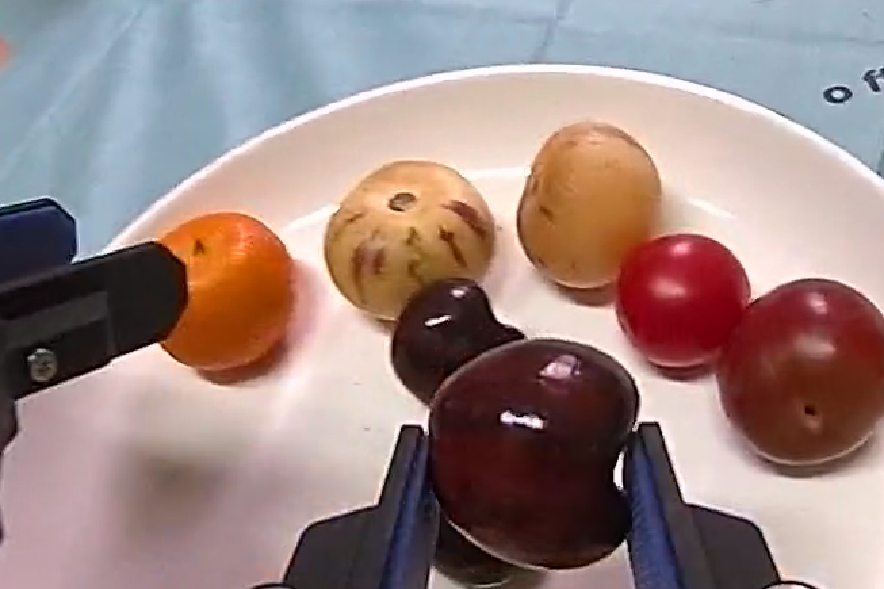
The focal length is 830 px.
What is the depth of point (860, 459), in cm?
17.7
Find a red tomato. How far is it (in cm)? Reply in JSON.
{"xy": [684, 287], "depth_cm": 19.0}
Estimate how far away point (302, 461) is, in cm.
20.5
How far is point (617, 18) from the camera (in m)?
0.319
